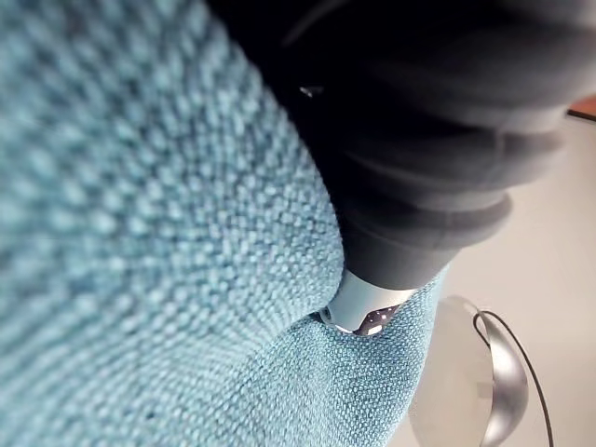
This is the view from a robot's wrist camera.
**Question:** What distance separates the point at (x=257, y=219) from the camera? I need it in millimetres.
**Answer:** 59

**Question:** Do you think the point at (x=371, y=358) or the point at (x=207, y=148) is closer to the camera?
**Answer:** point at (x=207, y=148)

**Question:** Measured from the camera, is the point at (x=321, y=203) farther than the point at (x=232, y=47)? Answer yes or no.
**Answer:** yes

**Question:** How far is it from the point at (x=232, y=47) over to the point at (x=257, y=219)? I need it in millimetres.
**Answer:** 31

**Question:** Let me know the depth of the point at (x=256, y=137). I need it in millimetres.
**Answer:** 55

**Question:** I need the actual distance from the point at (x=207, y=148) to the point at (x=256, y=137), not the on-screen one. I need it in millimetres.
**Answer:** 10

